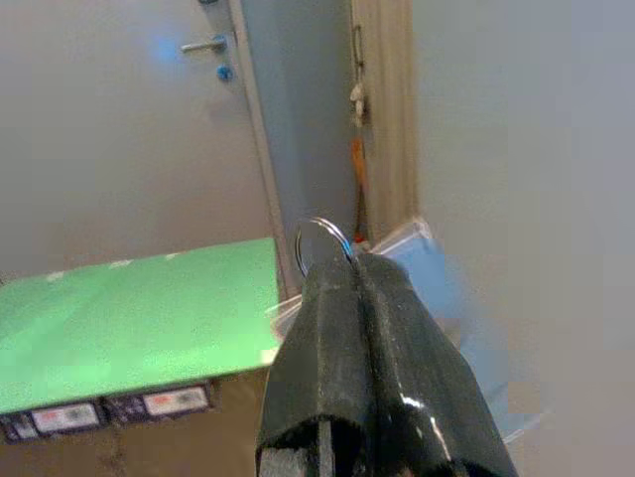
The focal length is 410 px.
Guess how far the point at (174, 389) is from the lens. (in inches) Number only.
20.5
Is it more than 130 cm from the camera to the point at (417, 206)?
No
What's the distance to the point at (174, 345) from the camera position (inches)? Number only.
23.2
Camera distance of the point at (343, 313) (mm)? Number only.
71
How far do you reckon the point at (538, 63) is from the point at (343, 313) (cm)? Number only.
45.1
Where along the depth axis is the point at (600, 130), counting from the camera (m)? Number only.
0.371
